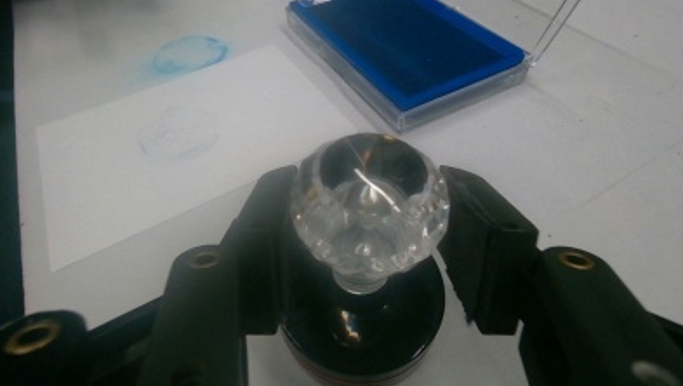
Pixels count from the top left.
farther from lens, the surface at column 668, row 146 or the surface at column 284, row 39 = the surface at column 284, row 39
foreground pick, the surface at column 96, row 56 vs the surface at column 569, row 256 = the surface at column 569, row 256
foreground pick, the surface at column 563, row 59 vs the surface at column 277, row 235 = the surface at column 277, row 235
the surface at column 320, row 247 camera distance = 79 mm
